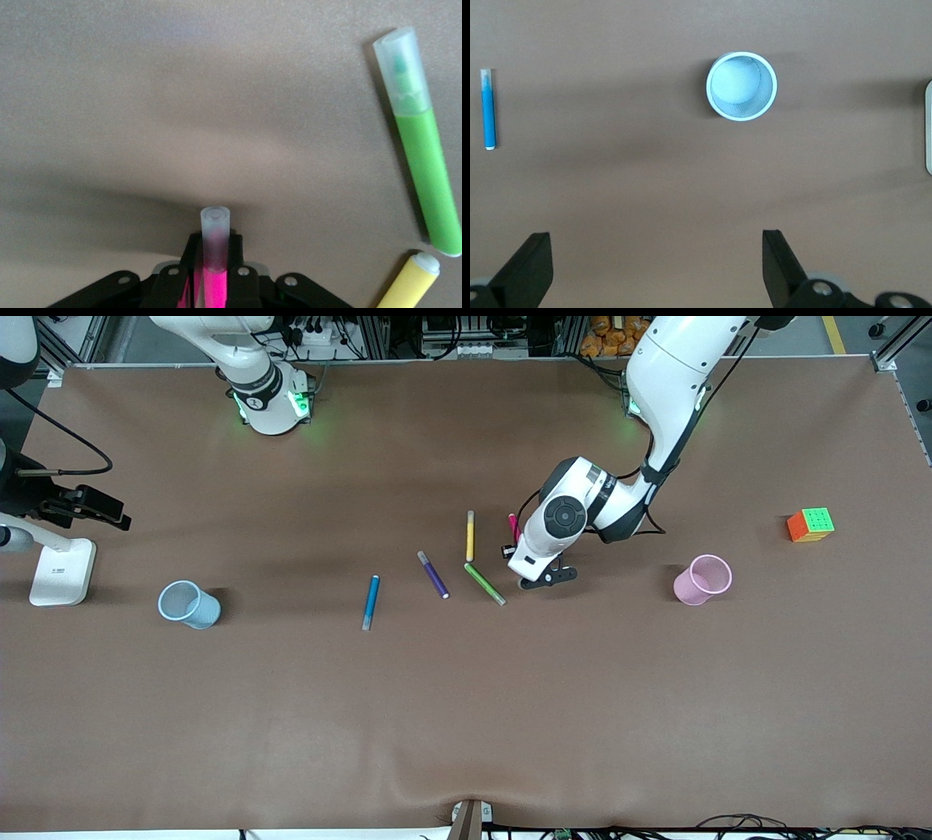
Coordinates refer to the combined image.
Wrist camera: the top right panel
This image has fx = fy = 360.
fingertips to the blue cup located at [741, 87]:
41.0 centimeters
